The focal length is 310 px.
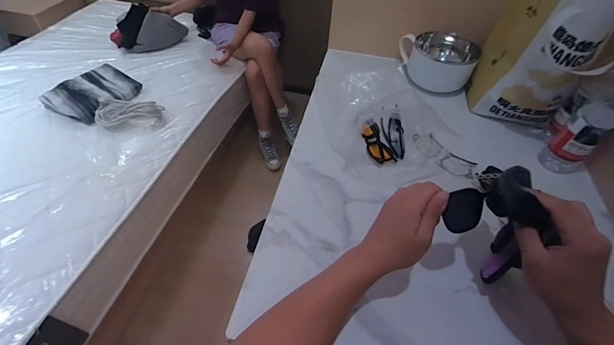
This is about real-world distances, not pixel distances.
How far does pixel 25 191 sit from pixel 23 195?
0.051 ft

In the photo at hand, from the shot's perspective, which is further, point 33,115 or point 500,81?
point 33,115

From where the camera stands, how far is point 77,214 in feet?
3.164

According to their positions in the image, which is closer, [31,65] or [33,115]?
[33,115]

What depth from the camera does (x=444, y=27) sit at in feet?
2.670

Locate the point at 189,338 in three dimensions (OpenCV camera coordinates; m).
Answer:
(-0.456, 0.646, 1.188)

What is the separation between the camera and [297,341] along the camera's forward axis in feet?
1.124

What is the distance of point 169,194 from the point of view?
1.265 meters

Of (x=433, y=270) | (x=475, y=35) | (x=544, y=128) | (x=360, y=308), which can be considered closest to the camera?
(x=360, y=308)

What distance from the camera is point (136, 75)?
1.509 metres

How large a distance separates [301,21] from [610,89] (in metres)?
1.482

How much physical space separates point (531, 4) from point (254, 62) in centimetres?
124.6

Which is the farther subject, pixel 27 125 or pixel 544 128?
pixel 27 125

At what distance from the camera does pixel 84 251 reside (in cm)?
90.0

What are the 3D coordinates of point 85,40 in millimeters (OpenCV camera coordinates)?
(-1183, -702, 1630)

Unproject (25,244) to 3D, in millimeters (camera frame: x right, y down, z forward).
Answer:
(-816, 209, 885)

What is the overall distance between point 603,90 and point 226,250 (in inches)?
51.02

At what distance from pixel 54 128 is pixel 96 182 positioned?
0.369 metres

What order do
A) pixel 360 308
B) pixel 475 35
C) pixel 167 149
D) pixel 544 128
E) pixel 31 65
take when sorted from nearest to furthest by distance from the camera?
pixel 360 308 → pixel 544 128 → pixel 475 35 → pixel 167 149 → pixel 31 65

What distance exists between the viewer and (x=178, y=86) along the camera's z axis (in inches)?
55.83

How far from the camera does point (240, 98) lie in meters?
1.720

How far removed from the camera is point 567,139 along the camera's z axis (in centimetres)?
56.0

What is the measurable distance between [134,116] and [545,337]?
53.71 inches
